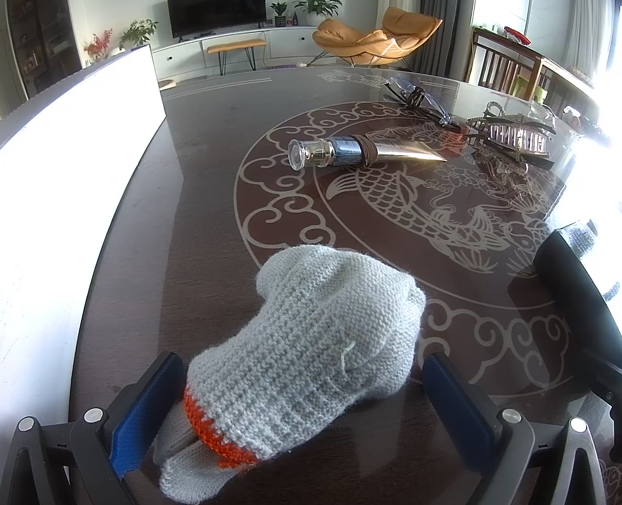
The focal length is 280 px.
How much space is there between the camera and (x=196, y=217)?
0.185m

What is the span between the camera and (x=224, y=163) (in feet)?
0.753

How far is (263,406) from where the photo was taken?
7.0cm

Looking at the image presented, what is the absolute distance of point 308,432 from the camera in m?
0.071

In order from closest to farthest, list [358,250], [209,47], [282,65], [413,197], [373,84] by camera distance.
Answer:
[358,250]
[413,197]
[373,84]
[209,47]
[282,65]

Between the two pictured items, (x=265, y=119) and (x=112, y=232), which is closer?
(x=112, y=232)

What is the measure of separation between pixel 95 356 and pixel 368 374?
0.144m

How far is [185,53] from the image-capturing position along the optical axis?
2006mm

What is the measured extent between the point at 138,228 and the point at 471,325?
227 mm

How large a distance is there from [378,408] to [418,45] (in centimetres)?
247.9

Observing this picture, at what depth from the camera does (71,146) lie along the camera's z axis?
133mm

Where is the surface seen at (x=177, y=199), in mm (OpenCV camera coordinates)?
(-101, -43, 200)

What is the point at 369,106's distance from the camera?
32.5 cm

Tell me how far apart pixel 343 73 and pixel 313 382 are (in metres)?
0.504

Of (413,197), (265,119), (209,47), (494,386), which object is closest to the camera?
(494,386)

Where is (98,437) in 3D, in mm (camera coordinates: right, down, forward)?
(-58, 49, 48)

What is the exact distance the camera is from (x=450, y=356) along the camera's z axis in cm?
12.6

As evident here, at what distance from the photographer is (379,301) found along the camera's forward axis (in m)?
0.081

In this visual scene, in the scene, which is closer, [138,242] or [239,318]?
[239,318]

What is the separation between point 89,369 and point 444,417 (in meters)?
0.176

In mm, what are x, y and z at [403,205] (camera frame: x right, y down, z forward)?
(66, -35, 197)

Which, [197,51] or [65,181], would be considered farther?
[197,51]

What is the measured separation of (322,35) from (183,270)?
7.201 ft
